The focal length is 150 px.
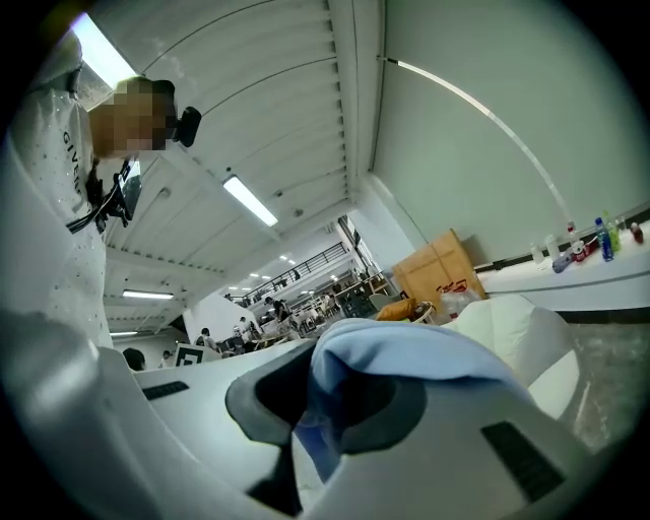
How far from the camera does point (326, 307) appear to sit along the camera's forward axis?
5.130 meters

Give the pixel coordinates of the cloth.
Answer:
(406,351)

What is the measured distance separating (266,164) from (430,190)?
2.273 meters

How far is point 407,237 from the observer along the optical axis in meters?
2.306

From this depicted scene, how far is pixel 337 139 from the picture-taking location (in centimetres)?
211.3

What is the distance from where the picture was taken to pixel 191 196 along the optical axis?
1673mm

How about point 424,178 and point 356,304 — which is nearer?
point 424,178

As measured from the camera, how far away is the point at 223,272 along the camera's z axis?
3991mm

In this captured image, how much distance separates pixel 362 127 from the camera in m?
1.772

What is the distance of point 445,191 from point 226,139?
2.611 meters

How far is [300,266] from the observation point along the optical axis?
18.810 ft

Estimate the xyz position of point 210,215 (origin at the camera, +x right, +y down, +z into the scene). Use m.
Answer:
(-1.956, -0.783, 2.182)

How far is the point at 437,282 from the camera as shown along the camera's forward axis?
6.352 ft

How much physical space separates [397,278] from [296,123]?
3.558m

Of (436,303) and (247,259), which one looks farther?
(247,259)

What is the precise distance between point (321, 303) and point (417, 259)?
3.713 meters

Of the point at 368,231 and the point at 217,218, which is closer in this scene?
the point at 217,218

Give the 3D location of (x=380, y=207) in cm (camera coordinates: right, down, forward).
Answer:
(101.9, -101.7, 269.2)

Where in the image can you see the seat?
(518,325)
